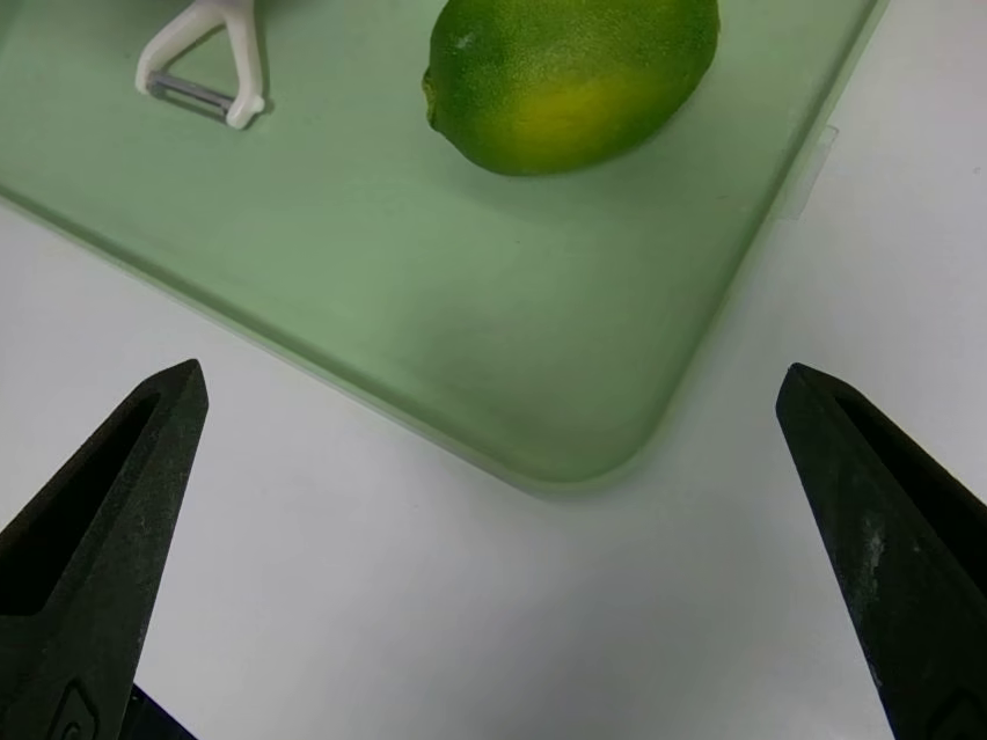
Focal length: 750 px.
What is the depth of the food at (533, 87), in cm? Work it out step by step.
True size ≈ 7.9 cm
Endpoints: (423, 87), (695, 87)
Apparent size = 695 − 423 = 272 px
Distance from the camera = focal length × true size / apparent size = 750 × 7.9 / 272 = 21.8 cm
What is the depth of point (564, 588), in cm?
23.8
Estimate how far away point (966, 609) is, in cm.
7.0
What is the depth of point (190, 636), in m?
0.288
